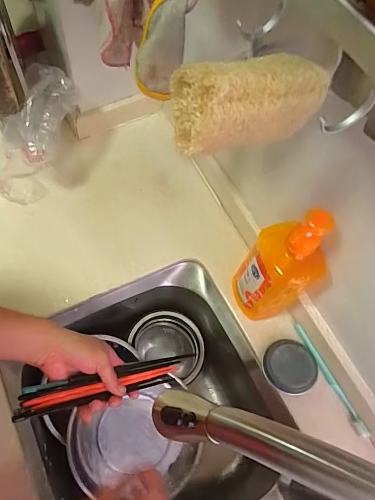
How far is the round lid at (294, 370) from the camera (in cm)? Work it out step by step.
Edges: (262, 366), (318, 366)
True size ~ 8.6 cm
Apparent size = 318 - 262 = 56 px
Focal length ~ 370 px
Distance = focal length * true size / apparent size = 370 * 8.6 / 56 = 56.8 cm
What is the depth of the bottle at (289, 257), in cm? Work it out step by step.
Edges: (236, 303), (334, 219)
True size ~ 17.8 cm
Apparent size = sqrt((334 - 236)**2 + (303 - 219)**2) = 129 px
Distance = focal length * true size / apparent size = 370 * 17.8 / 129 = 51.1 cm
